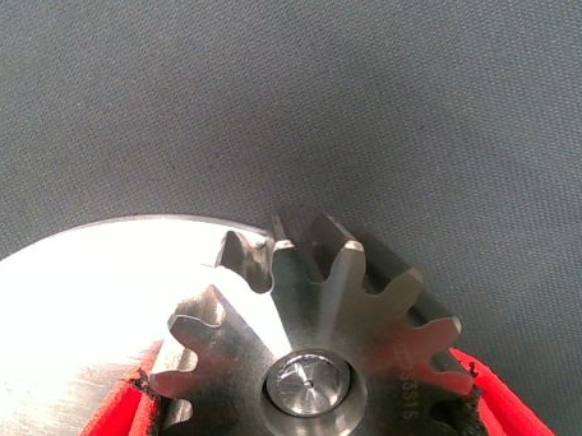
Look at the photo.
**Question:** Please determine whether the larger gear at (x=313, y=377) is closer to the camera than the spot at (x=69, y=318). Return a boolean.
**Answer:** true

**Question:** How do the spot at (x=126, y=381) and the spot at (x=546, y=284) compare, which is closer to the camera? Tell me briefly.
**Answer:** The spot at (x=126, y=381) sits closer.

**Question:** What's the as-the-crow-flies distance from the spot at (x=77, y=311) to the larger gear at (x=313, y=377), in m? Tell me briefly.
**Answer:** Roughly 0.055 metres.

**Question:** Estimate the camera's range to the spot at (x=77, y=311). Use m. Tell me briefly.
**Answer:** 0.100 metres or so.

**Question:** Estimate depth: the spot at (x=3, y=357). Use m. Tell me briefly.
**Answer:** The camera is 0.101 metres from the spot at (x=3, y=357).

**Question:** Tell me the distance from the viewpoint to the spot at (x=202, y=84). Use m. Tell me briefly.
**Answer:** I'd estimate 0.100 metres.

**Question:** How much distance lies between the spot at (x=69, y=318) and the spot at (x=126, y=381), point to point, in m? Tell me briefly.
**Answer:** They're about 0.030 metres apart.

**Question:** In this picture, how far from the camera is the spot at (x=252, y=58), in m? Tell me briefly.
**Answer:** About 0.100 metres.

